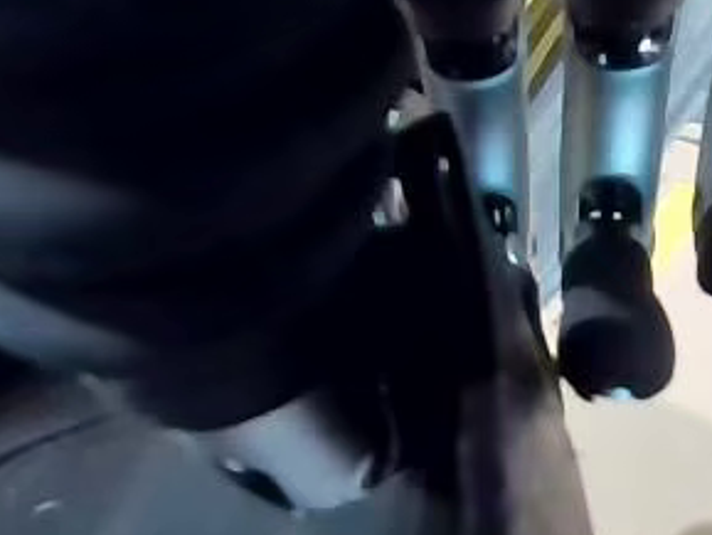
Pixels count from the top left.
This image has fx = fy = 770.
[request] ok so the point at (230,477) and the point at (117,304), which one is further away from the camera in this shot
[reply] The point at (230,477)
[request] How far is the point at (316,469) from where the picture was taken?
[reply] 3.6 inches
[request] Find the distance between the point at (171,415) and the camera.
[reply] 3.2 inches
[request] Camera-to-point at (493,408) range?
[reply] 3.2 inches
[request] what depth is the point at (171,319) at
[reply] 2.7 inches
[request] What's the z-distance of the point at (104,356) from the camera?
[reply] 2.8 inches
